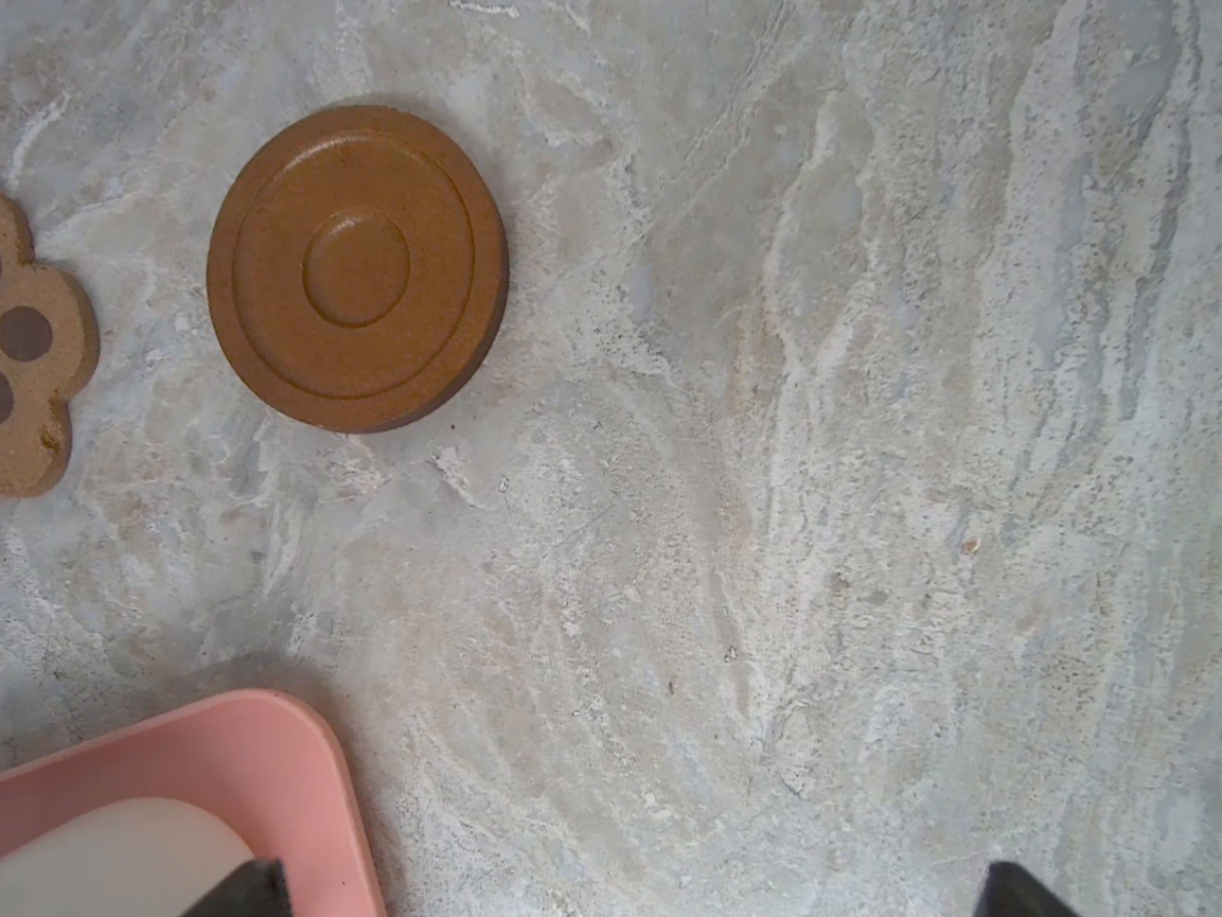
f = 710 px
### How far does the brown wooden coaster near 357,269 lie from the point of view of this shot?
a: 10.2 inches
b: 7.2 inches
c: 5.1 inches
a

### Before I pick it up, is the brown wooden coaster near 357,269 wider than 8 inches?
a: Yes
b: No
b

